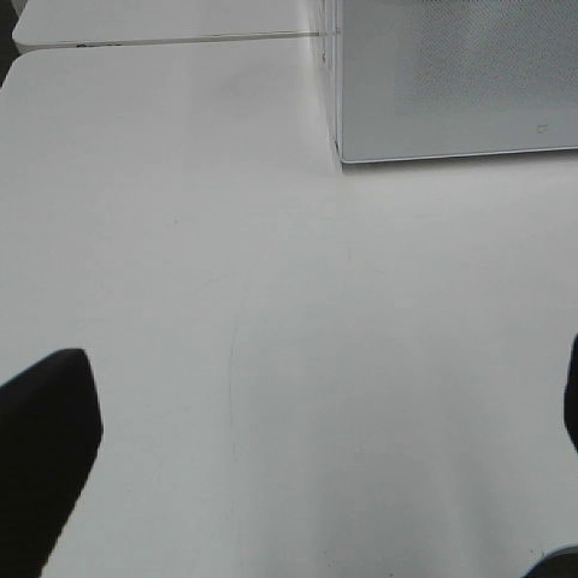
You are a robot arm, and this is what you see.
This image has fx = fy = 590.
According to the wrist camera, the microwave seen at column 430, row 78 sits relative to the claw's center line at 1.7 inches up.
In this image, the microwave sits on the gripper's right.
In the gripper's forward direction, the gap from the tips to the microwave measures 14.7 inches.
